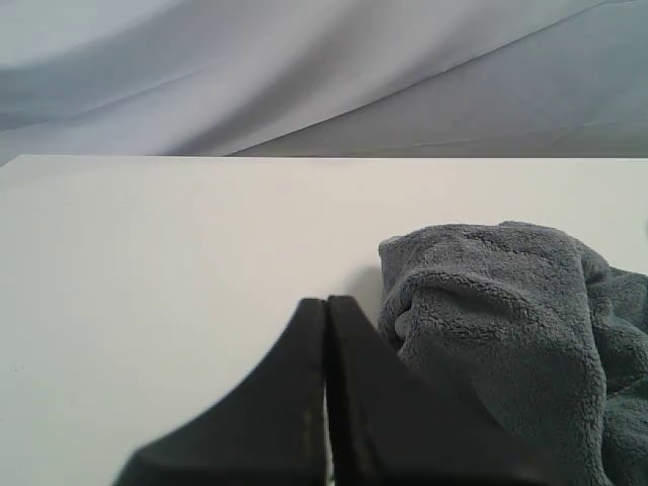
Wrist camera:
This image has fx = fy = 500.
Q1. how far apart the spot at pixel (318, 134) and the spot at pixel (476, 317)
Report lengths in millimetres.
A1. approximately 967 mm

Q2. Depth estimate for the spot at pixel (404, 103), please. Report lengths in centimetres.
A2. approximately 114.4 cm

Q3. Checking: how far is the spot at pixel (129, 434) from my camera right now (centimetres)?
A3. approximately 32.9 cm

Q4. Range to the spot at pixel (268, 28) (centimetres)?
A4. approximately 104.8 cm

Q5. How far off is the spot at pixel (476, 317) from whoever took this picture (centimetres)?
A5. approximately 27.6 cm

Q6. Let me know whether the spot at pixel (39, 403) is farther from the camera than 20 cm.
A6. yes

